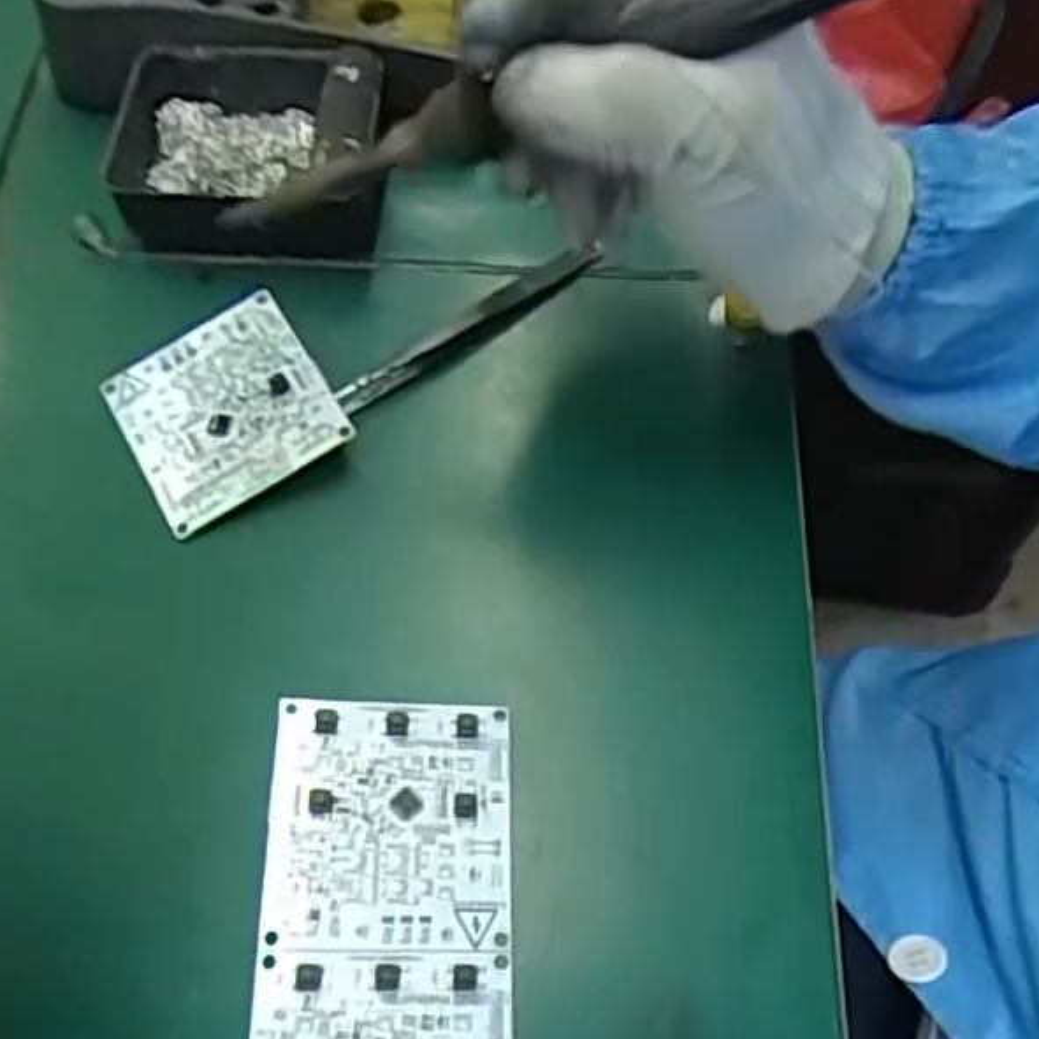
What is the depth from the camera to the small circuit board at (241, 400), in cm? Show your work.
Opposite edges: (136, 464), (314, 360)
Real size across the view ≈ 6.9 cm
Apparent size = √((314 - 136)² + (464 - 360)²) = 206 px
Focal length ≈ 1040 px
Depth = focal length × real size / apparent size = 1040 × 6.9 / 206 = 34.8 cm
